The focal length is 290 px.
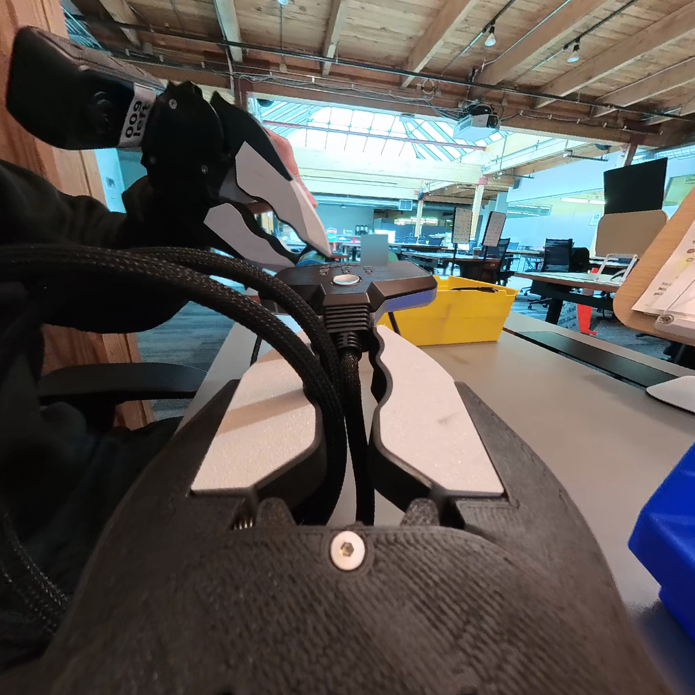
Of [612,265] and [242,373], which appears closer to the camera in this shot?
[242,373]

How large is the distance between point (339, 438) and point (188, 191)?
0.22m

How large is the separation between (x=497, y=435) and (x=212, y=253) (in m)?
0.09

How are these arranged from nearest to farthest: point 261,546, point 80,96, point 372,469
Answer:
point 261,546
point 372,469
point 80,96

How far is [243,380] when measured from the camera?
0.307ft

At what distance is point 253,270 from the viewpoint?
8.7cm

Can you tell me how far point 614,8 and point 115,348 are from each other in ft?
18.89

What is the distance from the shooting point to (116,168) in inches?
167.45

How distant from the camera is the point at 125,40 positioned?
12.064ft

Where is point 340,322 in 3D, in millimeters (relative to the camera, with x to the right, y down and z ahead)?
(-3, -11, 126)

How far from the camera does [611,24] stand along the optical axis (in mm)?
3483

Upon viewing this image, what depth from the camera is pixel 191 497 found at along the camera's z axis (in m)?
0.06

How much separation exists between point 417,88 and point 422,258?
310.4 cm

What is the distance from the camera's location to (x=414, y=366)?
10.0cm

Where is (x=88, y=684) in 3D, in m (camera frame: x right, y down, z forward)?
(-0.033, 0.043, 0.037)

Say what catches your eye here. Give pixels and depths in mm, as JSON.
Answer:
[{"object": "switch", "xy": [357, 286], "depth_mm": 152}, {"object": "yellow bin", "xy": [470, 312], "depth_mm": 519}]

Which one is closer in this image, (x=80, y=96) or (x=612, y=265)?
(x=80, y=96)

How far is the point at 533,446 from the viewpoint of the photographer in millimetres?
276
